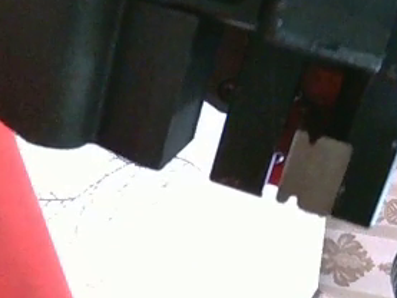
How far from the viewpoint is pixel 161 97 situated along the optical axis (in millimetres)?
69

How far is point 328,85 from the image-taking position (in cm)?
8.0

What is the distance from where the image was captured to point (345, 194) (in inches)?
2.54

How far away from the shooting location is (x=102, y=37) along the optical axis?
0.067 metres

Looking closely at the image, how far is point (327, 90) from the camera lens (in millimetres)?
81

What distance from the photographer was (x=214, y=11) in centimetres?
6.5

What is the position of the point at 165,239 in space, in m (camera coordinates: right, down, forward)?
(-0.014, 0.040, 0.247)

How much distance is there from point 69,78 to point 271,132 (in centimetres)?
3.0

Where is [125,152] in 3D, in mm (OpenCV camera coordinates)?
(-9, 0, 72)

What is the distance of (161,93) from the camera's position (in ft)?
0.226

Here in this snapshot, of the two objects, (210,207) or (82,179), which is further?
(210,207)

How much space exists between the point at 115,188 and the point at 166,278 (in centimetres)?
7.1

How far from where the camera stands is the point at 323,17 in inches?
2.24

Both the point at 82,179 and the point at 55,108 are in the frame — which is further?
the point at 82,179

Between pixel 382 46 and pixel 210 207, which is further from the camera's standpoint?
pixel 210 207

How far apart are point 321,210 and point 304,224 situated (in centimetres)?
48.3

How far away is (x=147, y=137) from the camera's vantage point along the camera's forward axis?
7.0 centimetres

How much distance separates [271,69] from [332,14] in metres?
0.022

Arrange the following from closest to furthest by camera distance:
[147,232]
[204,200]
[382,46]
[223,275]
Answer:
[382,46] < [147,232] < [204,200] < [223,275]

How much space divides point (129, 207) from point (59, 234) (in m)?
0.043

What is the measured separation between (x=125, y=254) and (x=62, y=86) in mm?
156

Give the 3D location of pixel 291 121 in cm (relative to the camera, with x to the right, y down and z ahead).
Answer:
(1.3, -0.4, 8.1)

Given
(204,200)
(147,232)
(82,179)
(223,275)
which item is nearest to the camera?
(82,179)
